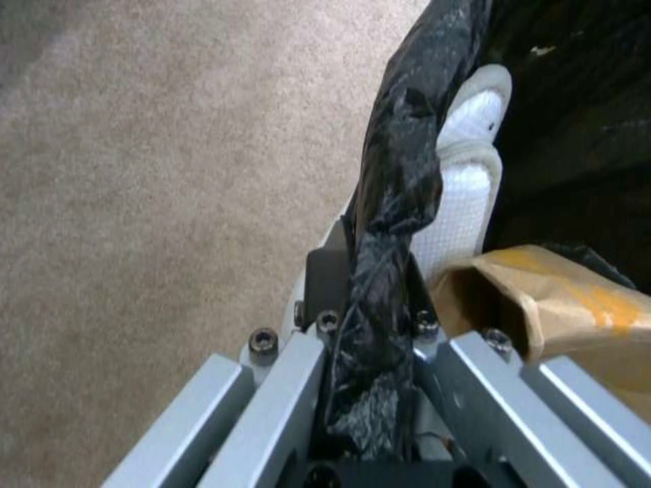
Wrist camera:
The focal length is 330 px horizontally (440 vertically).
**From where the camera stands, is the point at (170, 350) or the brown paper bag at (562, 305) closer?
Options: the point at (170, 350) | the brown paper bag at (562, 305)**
the brown paper bag at (562, 305)

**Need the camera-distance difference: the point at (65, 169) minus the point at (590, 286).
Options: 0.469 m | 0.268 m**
0.268 m

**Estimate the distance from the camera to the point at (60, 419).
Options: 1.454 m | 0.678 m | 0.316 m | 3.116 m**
0.316 m

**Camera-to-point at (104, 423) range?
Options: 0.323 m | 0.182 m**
0.323 m

